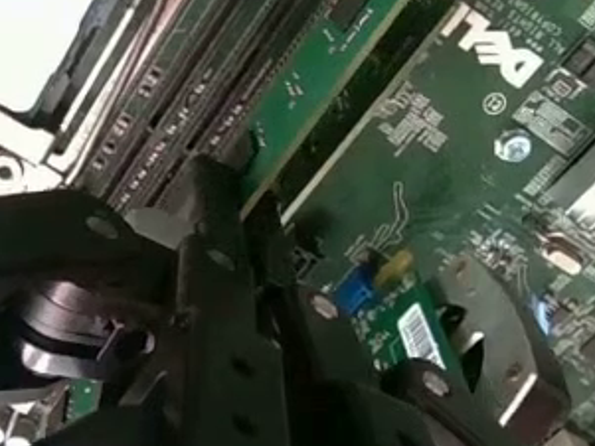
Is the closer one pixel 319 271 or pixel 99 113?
pixel 99 113

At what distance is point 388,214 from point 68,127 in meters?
0.082

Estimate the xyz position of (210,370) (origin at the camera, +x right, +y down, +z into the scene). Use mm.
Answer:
(-10, 17, 90)

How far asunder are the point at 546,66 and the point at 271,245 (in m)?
0.082

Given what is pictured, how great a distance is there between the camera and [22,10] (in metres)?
0.165

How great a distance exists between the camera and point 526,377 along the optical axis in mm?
144

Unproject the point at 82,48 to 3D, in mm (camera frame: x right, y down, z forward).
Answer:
(-48, -39, 171)

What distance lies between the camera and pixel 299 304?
0.131 metres

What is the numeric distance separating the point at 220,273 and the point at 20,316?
33mm

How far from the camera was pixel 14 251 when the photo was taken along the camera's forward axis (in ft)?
0.322

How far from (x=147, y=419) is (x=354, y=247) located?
12.3cm

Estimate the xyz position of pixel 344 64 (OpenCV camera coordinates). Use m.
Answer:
(0.009, -0.031, 0.155)

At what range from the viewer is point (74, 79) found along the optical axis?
0.572 ft

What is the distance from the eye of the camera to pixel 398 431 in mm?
99

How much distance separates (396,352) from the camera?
17.6cm

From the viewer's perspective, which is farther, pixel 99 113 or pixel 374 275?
pixel 374 275

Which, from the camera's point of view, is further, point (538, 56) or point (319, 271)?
point (319, 271)

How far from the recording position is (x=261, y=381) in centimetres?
9.4

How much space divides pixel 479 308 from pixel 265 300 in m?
0.053

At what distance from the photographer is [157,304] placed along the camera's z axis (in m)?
0.118
